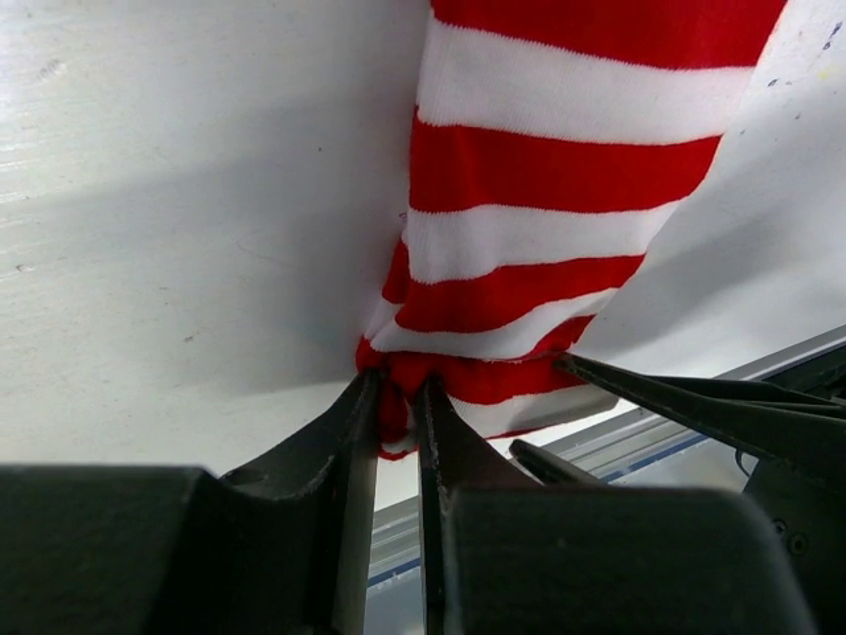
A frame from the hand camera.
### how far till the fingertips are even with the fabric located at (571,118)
approx. 1.4 centimetres

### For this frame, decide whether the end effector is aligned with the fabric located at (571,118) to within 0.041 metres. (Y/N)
N

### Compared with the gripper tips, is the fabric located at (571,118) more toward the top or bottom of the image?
top

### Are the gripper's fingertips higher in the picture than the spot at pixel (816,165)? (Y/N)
N

